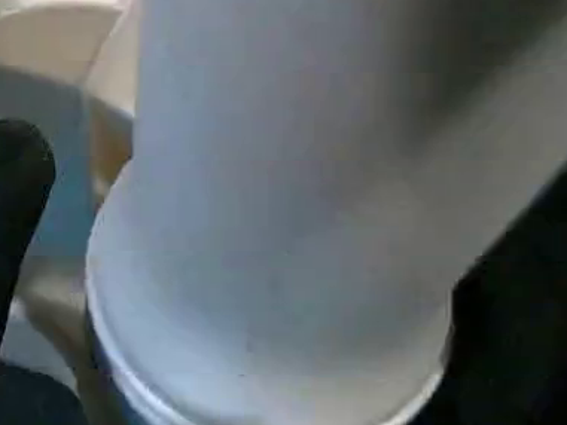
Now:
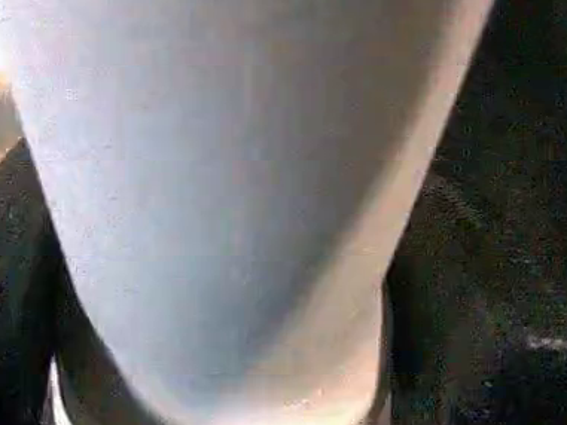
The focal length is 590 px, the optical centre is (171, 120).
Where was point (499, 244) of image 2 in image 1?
on the gripper
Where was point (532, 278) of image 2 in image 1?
on the gripper
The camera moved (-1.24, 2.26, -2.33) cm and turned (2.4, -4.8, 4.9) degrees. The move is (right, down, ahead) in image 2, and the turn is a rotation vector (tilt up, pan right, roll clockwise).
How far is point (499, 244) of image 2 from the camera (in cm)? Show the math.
Match in image 1: it moves with the camera, so can't triangulate
Estimated depth ≈ 7.0 cm
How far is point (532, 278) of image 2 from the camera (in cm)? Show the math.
Match in image 1: it moves with the camera, so can't triangulate
Estimated depth ≈ 6.6 cm
